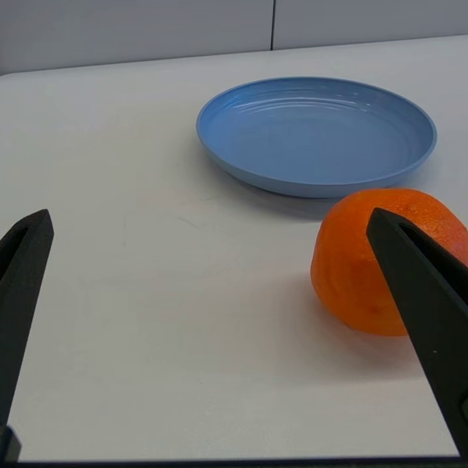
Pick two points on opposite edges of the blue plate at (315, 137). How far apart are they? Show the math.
Actual size ≈ 19.3 cm
Edge pixels: (199, 137), (435, 137)
Size in the image = 435 − 199 = 236 px
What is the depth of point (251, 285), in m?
0.27
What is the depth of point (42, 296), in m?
0.28
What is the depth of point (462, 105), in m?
0.43
